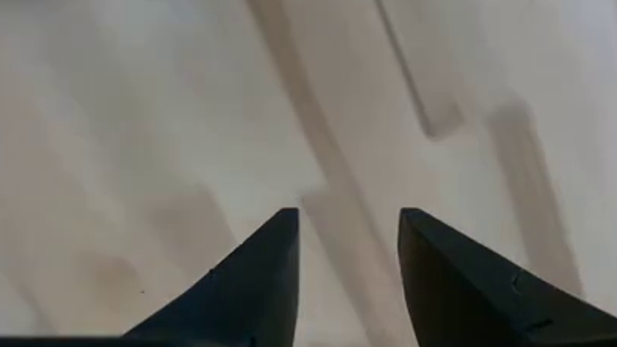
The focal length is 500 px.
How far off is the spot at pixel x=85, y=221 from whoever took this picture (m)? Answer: 0.203m
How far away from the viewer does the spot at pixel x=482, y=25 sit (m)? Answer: 0.189m
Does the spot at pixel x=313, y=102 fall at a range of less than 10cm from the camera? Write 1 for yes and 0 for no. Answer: 0
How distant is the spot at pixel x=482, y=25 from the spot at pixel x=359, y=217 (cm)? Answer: 9.0cm
